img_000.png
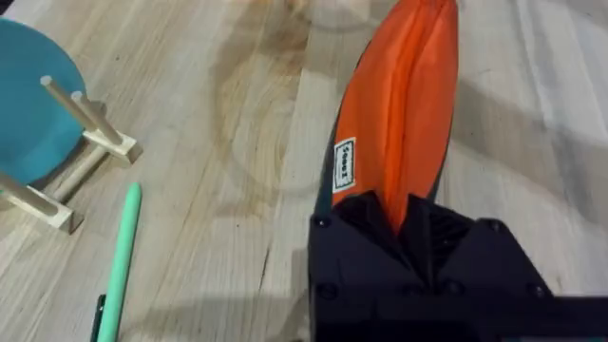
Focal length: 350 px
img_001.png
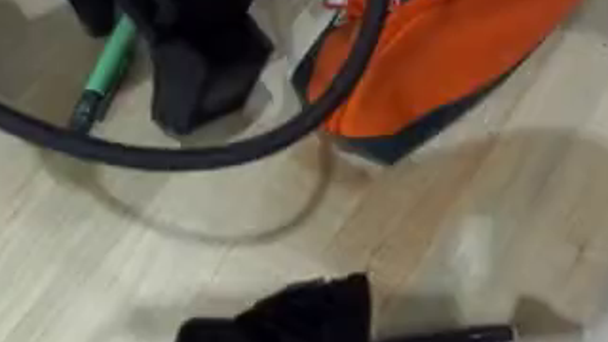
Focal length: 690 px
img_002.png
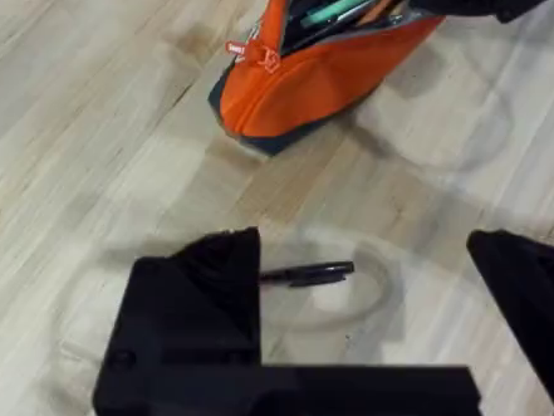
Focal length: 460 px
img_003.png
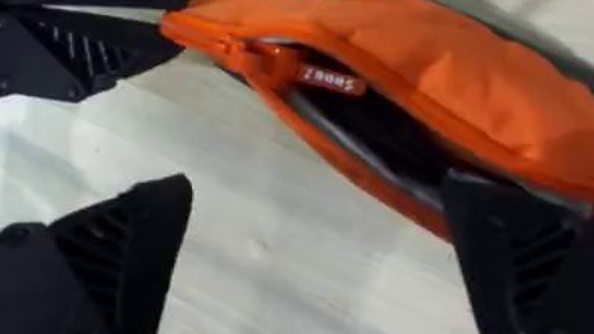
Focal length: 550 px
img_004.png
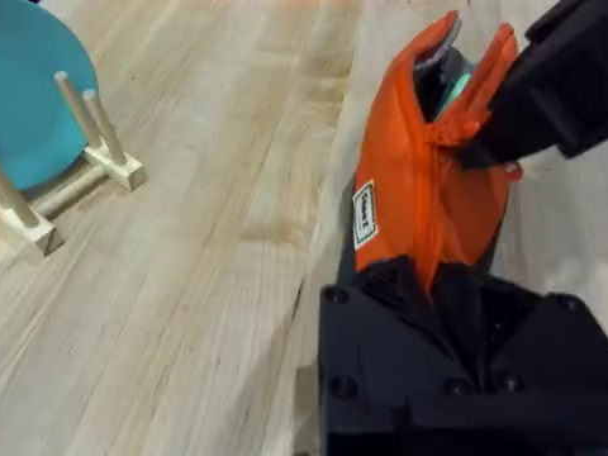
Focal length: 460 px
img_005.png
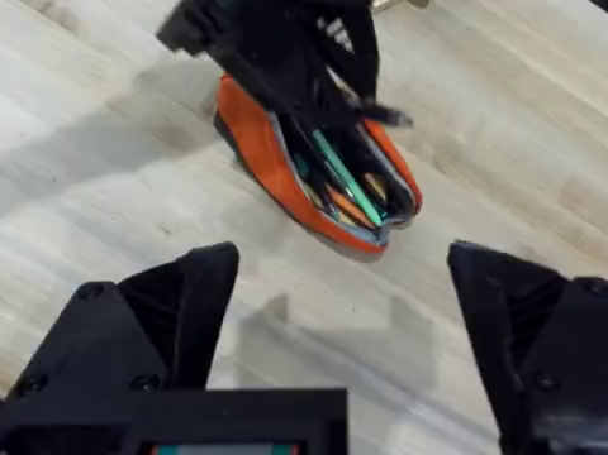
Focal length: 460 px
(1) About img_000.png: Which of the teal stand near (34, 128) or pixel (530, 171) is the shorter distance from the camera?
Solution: Closer: the teal stand near (34, 128)
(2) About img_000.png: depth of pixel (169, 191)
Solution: About 27.0 cm from the camera.
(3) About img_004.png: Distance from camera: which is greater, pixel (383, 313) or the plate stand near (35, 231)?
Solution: My answer is the plate stand near (35, 231).
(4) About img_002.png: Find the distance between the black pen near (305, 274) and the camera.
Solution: That's 36.6 cm.
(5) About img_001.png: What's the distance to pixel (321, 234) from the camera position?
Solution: I'd say 37.5 cm.
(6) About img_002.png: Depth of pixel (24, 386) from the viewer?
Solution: Estimated at 32.6 cm.
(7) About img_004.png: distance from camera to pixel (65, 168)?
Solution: Its depth is about 31.4 cm.
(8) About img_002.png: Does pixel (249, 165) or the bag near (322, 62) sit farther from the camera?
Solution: Pixel (249, 165) sits farther back.
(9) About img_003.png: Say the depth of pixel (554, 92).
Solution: Somewhere near 20.3 cm.
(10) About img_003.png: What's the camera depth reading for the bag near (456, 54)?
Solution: I'd say 20.3 cm.
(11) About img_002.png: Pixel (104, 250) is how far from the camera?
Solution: The camera is 35.2 cm from pixel (104, 250).
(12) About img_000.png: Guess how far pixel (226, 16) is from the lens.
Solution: It's roughly 36.5 cm from the lens.
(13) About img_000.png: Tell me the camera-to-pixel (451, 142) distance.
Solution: Close to 29.9 cm.
